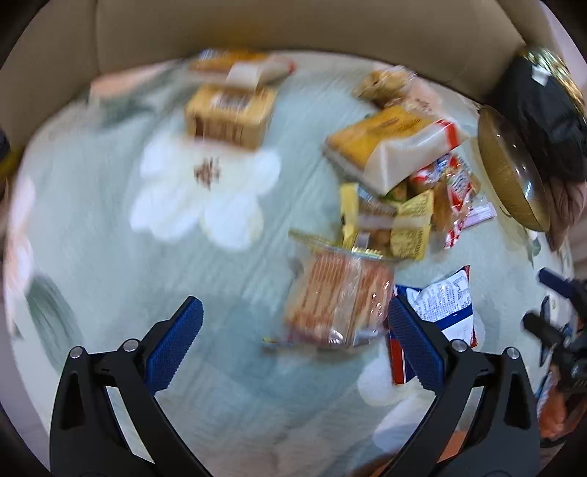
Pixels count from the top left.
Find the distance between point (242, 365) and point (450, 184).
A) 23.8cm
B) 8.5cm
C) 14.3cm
A)

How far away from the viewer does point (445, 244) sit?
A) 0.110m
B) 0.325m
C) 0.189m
C)

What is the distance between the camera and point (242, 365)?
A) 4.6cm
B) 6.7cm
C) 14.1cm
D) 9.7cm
C)

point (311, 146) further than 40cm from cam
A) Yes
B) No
B)

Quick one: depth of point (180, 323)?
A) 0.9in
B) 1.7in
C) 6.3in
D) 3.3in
D)

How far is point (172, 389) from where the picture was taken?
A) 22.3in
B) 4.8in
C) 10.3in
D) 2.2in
B)

